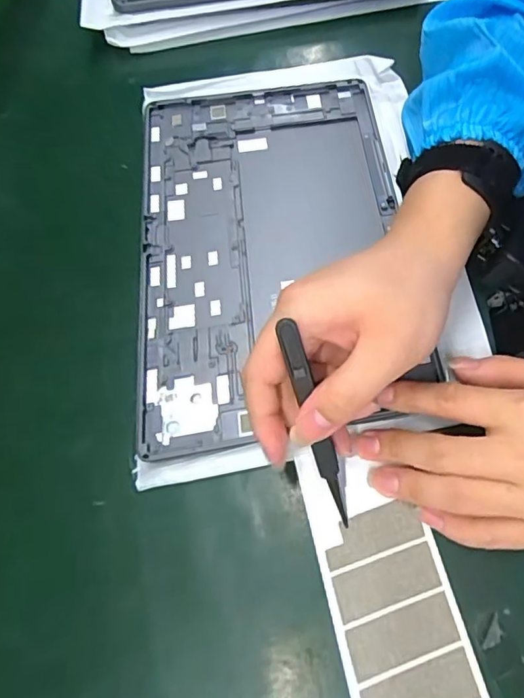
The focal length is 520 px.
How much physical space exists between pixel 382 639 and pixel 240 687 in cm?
6.6

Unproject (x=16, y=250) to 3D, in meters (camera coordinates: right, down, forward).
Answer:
(-0.154, -0.069, 0.366)

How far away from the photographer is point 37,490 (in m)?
0.32

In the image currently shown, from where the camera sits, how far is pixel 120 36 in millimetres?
410

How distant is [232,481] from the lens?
0.29 m

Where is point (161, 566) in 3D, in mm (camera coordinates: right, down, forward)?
(-43, 100, 294)

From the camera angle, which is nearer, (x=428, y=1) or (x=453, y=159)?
(x=453, y=159)

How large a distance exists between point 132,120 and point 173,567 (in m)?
0.30

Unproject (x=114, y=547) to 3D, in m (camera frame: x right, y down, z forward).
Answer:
(-0.067, 0.092, 0.299)

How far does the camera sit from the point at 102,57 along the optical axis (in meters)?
0.42

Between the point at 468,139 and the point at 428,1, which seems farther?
the point at 428,1

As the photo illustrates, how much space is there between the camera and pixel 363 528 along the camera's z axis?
0.28 m

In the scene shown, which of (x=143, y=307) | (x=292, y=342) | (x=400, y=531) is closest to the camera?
(x=292, y=342)

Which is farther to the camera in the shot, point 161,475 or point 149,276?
point 149,276

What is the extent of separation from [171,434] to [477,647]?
7.09 inches

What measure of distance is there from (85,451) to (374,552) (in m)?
0.16

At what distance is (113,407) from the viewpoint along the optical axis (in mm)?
321

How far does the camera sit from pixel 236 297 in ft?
1.07

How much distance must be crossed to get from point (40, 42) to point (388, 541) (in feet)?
1.51

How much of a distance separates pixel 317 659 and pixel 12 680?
0.14m

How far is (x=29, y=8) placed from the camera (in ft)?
1.49

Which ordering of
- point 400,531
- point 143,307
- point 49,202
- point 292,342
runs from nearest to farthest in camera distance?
point 292,342, point 400,531, point 143,307, point 49,202

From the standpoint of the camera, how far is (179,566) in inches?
11.51
